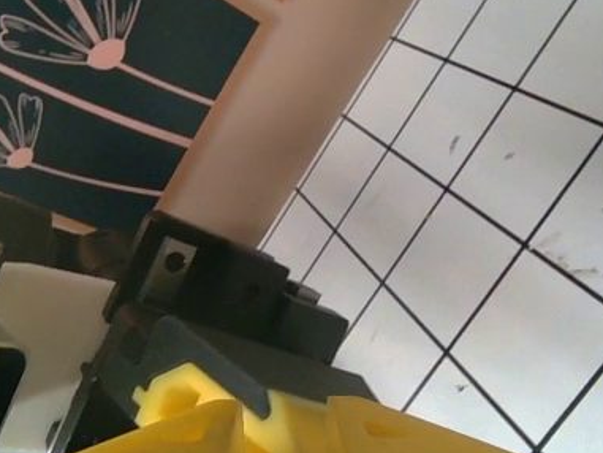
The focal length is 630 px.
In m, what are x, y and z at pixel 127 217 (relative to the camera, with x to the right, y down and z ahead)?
(-0.210, -0.011, 0.743)

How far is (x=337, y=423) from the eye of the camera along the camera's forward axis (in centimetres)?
8.1

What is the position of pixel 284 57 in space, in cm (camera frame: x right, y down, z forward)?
(-2.1, -19.9, 73.0)

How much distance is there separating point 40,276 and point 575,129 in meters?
0.413

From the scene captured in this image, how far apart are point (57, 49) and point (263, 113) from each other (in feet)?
0.799

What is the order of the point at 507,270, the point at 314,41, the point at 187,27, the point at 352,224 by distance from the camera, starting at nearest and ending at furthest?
1. the point at 507,270
2. the point at 352,224
3. the point at 187,27
4. the point at 314,41

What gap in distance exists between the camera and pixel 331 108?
0.735 meters

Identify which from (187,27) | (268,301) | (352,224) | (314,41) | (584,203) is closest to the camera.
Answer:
(268,301)

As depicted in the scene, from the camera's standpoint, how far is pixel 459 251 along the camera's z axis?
0.512 metres

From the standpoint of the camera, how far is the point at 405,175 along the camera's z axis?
592mm

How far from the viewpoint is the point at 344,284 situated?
607 millimetres

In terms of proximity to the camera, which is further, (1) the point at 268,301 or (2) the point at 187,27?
(2) the point at 187,27

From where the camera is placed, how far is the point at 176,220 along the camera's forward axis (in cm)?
17.3

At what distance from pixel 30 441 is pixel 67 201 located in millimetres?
584

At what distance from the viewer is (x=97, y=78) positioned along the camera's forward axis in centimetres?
66.2

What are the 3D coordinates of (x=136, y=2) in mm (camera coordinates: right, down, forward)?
(-175, -238, 644)

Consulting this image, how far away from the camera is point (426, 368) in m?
0.496

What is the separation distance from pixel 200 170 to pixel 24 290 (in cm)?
59.9

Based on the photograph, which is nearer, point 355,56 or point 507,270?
point 507,270

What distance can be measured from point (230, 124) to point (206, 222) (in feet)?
0.424

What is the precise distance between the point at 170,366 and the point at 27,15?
58.3 cm

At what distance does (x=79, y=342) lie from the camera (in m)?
0.169

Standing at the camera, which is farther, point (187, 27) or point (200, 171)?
point (200, 171)
